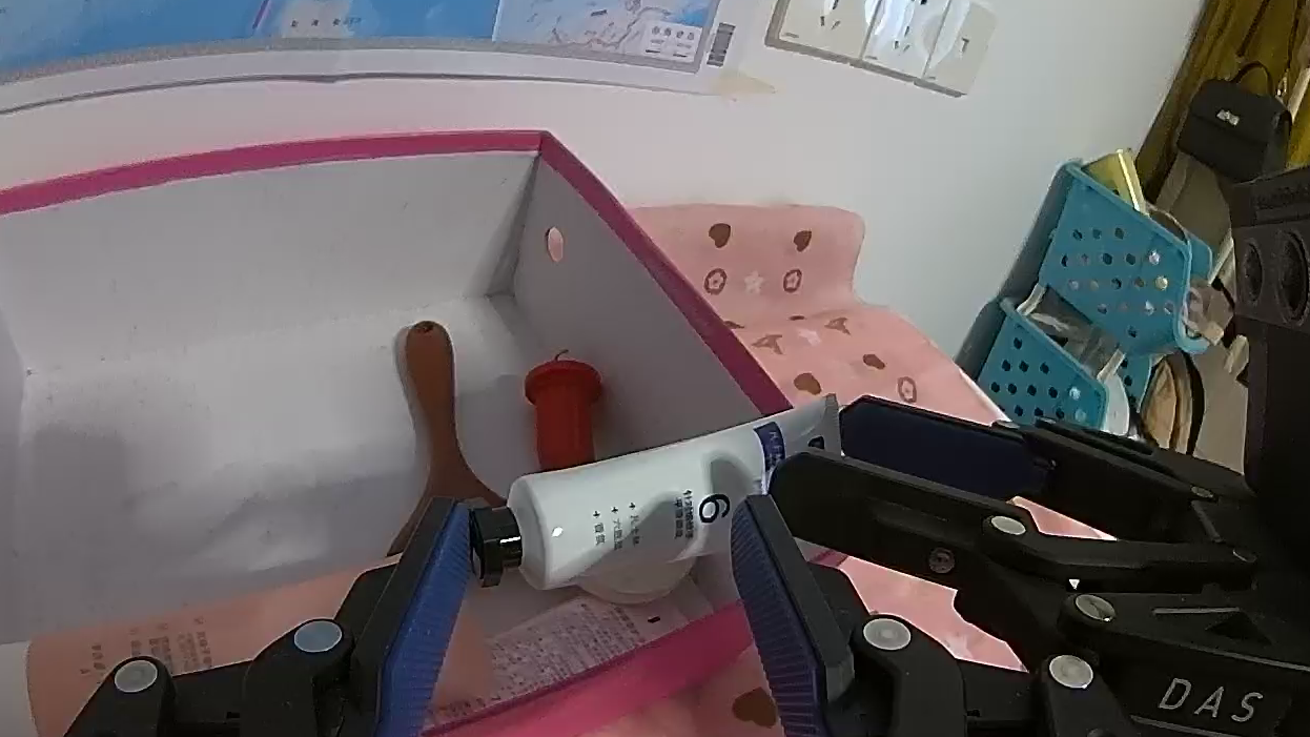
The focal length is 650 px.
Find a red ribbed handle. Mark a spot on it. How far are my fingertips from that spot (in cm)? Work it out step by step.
Where the fingertips would meet: at (603, 514), depth: about 13.1 cm
Red ribbed handle: at (566, 411), depth: about 28.7 cm
Ahead = object depth - fingertip depth = 28.7 - 13.1 = 15.6 cm
Right of the fingertips: about -1.7 cm
Down from the fingertips: about -0.5 cm
Distance = sqrt(ahead^2 + right^2 + down^2) = sqrt(15.6^2 + (-1.7)^2 + (-0.5)^2) = 15.7 cm
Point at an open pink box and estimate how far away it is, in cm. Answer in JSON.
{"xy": [256, 159], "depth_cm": 24.2}
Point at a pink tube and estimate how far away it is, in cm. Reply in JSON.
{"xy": [182, 648], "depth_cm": 14.0}
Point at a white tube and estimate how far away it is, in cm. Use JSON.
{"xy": [634, 511], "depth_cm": 12.8}
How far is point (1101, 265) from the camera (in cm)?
64.4
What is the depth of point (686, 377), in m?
0.251
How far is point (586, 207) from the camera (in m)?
0.292
